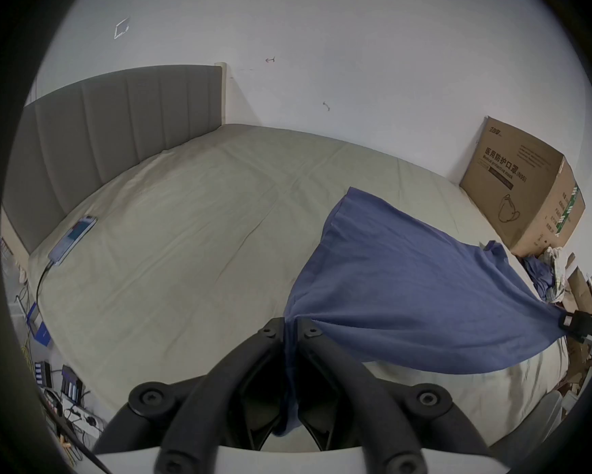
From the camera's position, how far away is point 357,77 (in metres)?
0.714

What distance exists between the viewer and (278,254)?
0.298m

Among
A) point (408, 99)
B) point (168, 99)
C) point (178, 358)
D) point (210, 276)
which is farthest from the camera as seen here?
point (408, 99)

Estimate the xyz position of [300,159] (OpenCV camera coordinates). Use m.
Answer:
(0.016, -0.258, 0.609)

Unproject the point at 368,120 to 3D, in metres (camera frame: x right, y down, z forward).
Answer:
(0.383, -0.609, 0.854)

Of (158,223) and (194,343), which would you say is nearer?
(194,343)

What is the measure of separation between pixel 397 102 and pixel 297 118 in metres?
0.544

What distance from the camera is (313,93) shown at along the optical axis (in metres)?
0.819

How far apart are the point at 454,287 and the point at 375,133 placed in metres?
0.924

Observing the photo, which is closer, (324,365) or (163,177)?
(324,365)

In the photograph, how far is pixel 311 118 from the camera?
0.911m

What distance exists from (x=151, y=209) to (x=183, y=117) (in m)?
0.565

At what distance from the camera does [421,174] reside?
78.2 cm

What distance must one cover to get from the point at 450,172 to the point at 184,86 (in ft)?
4.819

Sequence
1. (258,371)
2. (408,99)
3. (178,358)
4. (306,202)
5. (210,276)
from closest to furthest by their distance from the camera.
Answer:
(258,371)
(178,358)
(210,276)
(306,202)
(408,99)

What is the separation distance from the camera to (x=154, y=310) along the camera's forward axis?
0.630ft

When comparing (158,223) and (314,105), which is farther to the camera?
(314,105)

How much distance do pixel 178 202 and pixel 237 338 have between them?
1.026 feet

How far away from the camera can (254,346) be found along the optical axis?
0.075 metres

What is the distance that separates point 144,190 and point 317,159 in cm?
54.8

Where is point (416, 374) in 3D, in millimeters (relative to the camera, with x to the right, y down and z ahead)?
(150, 169, 167)

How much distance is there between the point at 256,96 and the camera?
87.1cm

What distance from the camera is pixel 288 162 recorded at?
57.2cm
